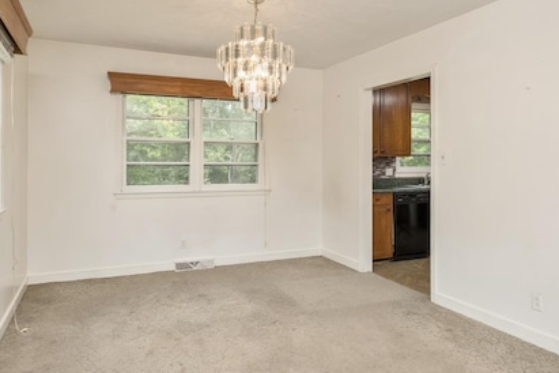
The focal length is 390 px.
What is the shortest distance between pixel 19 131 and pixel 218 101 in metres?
2.15

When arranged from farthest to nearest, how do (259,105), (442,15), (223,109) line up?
(223,109) > (442,15) > (259,105)

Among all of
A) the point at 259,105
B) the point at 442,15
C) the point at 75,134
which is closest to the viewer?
the point at 259,105

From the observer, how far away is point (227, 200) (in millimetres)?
4736

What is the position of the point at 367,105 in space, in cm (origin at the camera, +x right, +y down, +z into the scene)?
(100, -95, 452)

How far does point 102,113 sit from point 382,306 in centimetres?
339

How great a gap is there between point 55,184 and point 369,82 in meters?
3.59

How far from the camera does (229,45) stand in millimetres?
2616

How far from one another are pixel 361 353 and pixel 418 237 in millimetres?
2952

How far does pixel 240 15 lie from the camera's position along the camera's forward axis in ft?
10.3

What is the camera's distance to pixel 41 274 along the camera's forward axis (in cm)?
387

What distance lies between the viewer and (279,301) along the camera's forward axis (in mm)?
3654

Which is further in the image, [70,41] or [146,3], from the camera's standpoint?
[70,41]

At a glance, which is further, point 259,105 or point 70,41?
point 70,41

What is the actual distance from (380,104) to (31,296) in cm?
448

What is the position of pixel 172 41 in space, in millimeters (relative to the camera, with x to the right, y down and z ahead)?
(-1133, -1520, 3815)

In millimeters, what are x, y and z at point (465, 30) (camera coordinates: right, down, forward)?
(1542, -1317, 3296)

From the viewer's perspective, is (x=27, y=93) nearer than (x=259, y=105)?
No

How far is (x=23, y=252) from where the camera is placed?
3.61m

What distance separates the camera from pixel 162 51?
13.7 ft

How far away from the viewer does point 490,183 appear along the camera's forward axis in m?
3.25

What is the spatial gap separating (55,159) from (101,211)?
731 mm

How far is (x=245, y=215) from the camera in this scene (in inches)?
191
